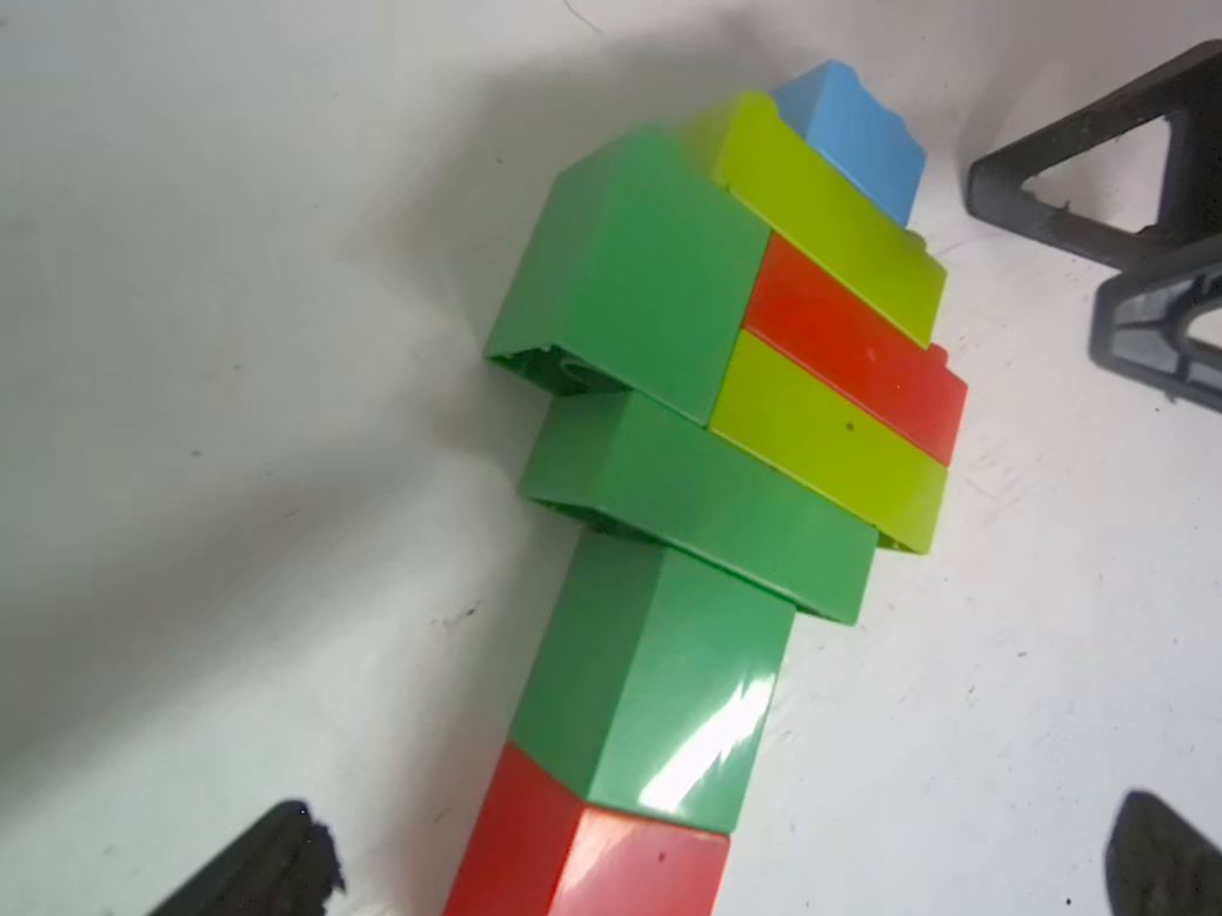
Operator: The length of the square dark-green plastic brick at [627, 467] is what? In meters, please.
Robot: approx. 0.066 metres
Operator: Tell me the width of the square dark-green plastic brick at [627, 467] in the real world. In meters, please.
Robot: approx. 0.018 metres
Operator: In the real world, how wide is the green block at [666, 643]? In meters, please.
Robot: approx. 0.042 metres
